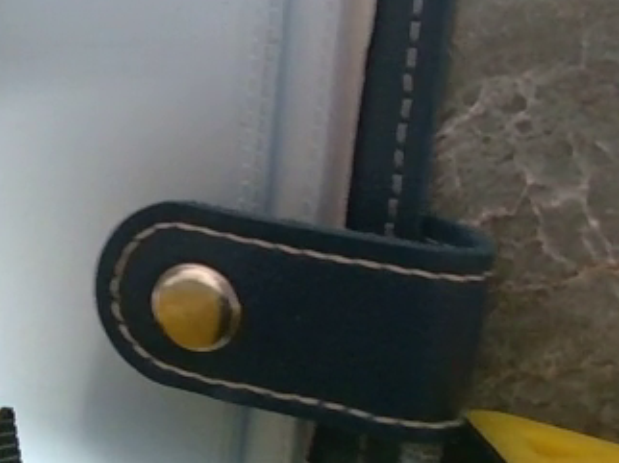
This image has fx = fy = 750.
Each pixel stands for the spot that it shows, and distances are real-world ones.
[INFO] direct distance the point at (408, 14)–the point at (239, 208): 3.0 cm
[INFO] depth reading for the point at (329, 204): 8.8 cm
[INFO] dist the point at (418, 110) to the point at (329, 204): 1.5 cm
